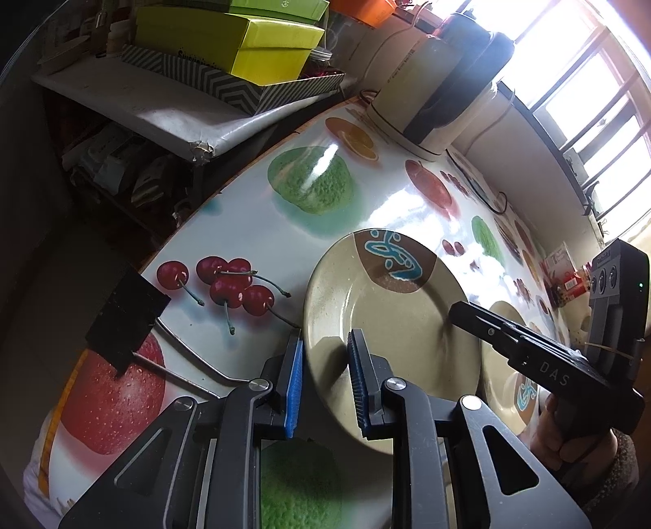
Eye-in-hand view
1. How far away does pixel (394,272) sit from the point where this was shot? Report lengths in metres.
It's 0.170 m away.
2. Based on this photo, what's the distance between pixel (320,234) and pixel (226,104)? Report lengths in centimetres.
About 18.8 cm.
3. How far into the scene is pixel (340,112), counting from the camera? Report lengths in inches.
11.4 in, roughly.
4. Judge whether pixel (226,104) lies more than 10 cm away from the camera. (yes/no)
yes
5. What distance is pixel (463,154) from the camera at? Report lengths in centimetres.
It's about 50.3 cm away.
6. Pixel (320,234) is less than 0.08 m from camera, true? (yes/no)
no
